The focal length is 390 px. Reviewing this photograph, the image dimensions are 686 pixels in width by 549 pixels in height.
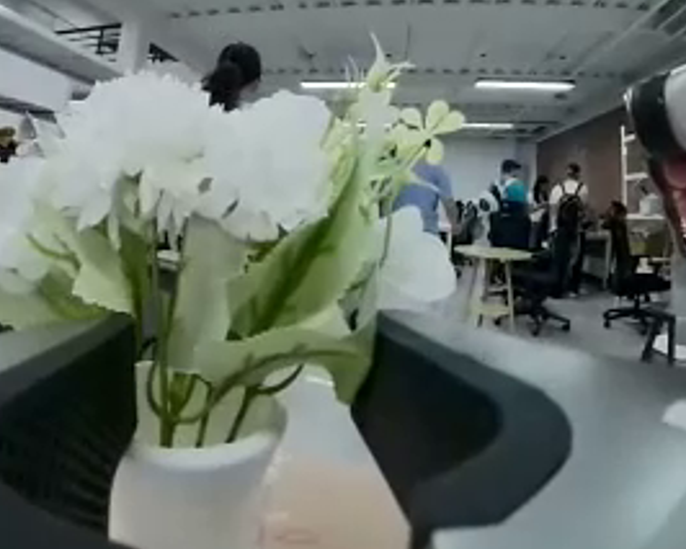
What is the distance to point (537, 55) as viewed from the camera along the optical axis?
4155 millimetres

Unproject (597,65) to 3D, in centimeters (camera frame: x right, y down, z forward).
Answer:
(341.7, -236.3, 430.8)

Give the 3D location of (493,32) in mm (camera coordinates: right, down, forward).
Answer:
(1716, -2385, 3561)

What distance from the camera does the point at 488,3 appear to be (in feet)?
9.732

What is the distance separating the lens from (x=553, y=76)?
473.3 centimetres

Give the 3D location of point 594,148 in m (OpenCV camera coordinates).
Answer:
(3.595, -1.503, 5.080)

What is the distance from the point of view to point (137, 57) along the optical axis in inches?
115.18

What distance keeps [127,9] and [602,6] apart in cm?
450.3

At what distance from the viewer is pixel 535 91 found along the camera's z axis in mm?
4715

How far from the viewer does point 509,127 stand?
517.3 centimetres

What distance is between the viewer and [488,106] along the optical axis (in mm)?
4894

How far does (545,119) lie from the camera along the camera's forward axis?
501.9 cm

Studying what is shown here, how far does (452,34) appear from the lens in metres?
3.662

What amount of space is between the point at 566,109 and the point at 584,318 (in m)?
3.035
